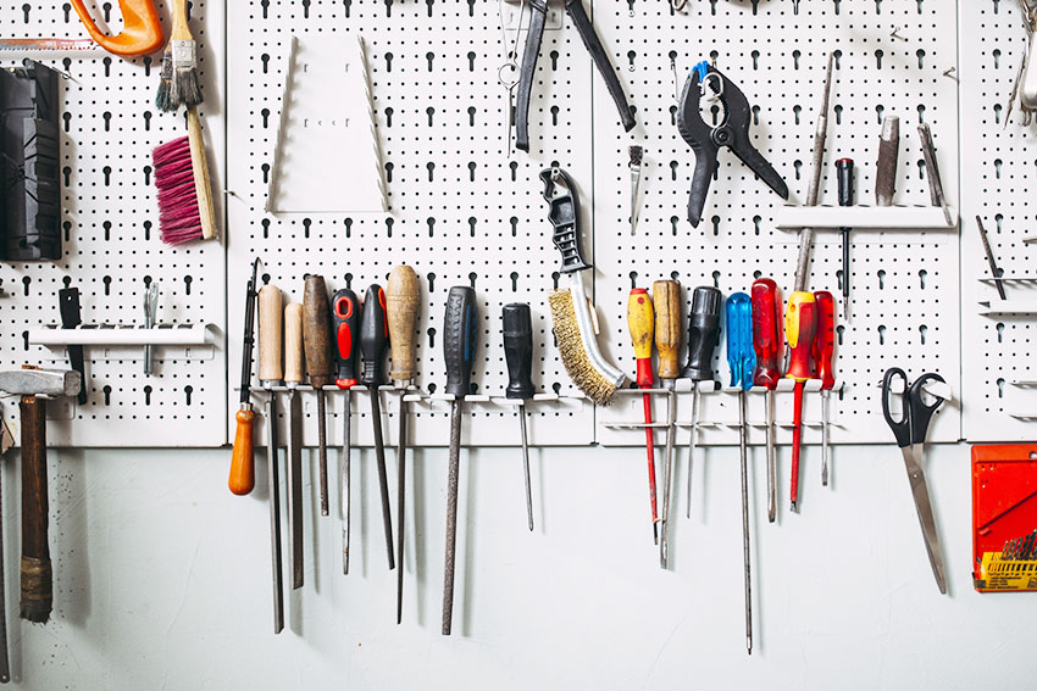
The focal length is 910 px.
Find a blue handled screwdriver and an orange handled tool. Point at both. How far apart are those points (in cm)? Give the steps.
Blue handled screwdriver: pixel (746, 383), depth ≈ 85.2 cm
Orange handled tool: pixel (644, 378), depth ≈ 85.4 cm
Offset in the image plane ≈ 9.5 cm
Depth offset = 85.4 − 85.2 = 0.2 cm
Straight-line distance = √(offset in the image plane² + depth offset²) = √(9.5² + 0.2²) = 9.5 cm
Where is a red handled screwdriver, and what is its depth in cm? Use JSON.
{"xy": [767, 366], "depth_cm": 85.8}
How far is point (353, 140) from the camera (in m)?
0.874
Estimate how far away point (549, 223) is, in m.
0.874
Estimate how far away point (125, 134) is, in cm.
87.5
